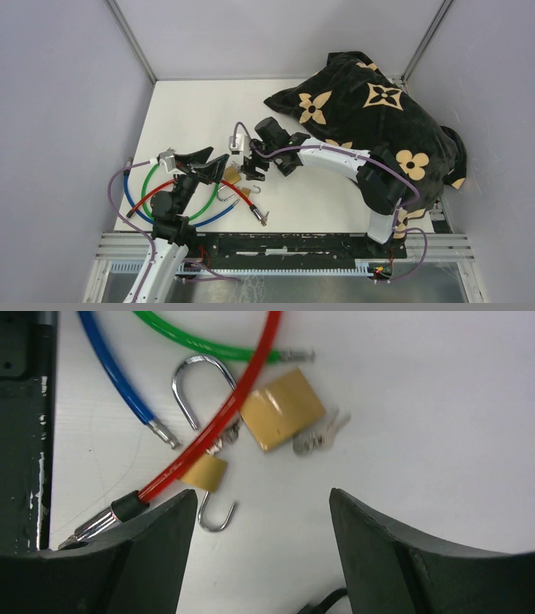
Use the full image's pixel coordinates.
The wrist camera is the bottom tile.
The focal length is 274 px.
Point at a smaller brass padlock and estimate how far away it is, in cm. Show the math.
Location: (203, 472)
Opposite edges: (192, 466), (221, 478)
Apparent span = √((221 - 192)² + (478 - 466)²) = 31 px
Real span ≈ 2.8 cm
Depth = focal length × real span / apparent span = 274 × 2.8 / 31 = 24.7 cm
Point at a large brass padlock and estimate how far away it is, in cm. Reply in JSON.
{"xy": [282, 409], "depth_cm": 23.8}
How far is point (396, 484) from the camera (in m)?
0.259
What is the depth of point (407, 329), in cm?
26.0
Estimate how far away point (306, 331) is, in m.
0.255
